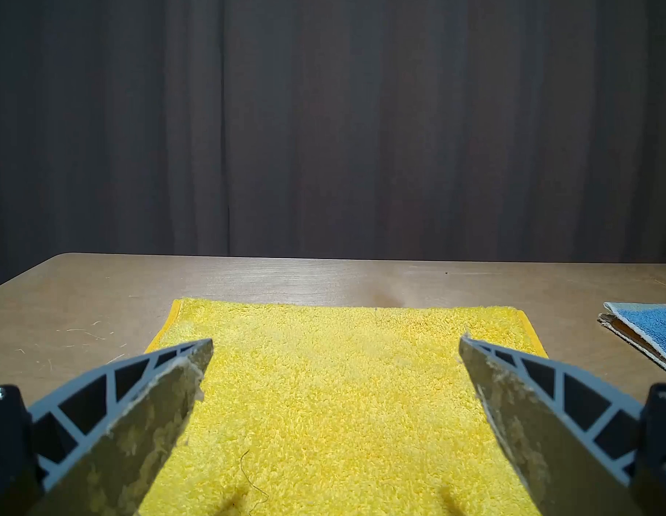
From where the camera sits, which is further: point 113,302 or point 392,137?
point 392,137

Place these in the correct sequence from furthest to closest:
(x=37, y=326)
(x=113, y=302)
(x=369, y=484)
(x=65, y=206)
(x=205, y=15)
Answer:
(x=65, y=206) > (x=205, y=15) > (x=113, y=302) > (x=37, y=326) > (x=369, y=484)

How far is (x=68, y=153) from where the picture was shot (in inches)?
37.51

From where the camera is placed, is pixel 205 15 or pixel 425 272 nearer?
pixel 425 272

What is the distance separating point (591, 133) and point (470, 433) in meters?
1.093

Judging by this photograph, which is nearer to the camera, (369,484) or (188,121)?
(369,484)

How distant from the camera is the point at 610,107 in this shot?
2.938 feet

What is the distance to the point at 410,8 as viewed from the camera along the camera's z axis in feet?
2.779

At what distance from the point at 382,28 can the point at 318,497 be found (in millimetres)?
1014

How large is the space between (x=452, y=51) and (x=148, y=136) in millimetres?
858

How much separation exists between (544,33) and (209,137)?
964 millimetres

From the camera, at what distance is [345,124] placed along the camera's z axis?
3.113 ft

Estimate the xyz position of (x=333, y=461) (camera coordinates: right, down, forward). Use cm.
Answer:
(0.0, 10.0, 17.1)

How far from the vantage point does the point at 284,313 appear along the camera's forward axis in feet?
1.026

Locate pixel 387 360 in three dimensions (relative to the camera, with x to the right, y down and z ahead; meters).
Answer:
(0.039, 0.074, 0.254)

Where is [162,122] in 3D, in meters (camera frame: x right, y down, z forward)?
(-0.469, -0.368, 0.933)

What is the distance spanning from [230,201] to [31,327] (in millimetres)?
753

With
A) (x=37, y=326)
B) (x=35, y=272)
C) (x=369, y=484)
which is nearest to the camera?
(x=369, y=484)

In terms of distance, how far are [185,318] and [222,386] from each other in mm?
100

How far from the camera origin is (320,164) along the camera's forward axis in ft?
3.232

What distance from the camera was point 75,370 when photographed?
0.241m

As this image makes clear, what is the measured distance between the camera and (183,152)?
958 millimetres

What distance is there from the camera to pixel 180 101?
917 mm
